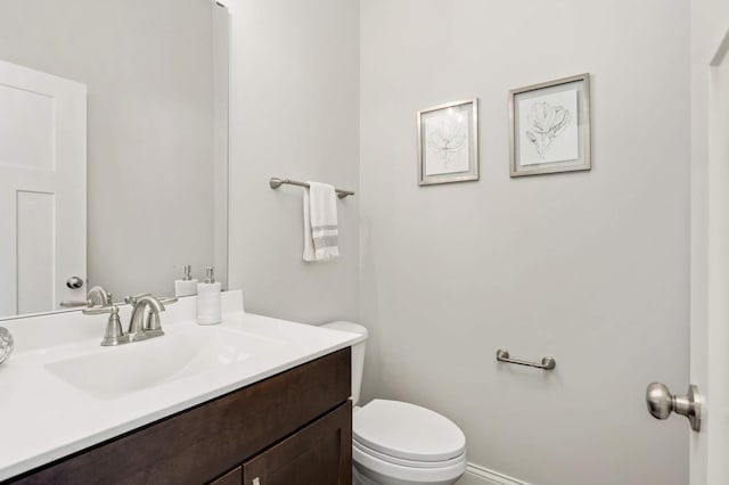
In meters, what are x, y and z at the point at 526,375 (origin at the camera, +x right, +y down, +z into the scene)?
(0.67, 0.55, 1.46)

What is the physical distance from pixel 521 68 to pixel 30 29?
160 centimetres

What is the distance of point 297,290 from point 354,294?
44cm

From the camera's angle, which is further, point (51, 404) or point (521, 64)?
point (521, 64)

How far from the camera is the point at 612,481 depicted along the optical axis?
50.9 inches

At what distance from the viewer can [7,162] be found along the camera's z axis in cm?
82

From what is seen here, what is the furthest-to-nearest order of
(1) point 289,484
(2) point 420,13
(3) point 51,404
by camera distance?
(2) point 420,13 > (1) point 289,484 > (3) point 51,404

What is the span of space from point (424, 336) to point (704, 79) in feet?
4.69

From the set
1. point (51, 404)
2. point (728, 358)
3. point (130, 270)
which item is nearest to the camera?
point (728, 358)

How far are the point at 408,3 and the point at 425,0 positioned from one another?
94mm

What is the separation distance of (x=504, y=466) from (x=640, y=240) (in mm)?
1072

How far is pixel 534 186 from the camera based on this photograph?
1440mm

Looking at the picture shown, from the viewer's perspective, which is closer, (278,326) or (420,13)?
(278,326)

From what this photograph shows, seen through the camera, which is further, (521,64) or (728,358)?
(521,64)

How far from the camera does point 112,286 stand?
0.98 m

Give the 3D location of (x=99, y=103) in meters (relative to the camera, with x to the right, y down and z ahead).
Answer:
(-0.73, -0.39, 0.97)

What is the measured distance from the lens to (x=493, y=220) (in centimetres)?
153

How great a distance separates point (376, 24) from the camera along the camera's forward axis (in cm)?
188

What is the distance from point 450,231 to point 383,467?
99cm

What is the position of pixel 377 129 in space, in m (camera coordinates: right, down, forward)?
(0.07, -0.61, 1.88)

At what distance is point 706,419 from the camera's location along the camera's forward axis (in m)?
0.45

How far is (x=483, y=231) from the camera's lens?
1558 millimetres

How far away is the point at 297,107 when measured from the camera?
1.56 m
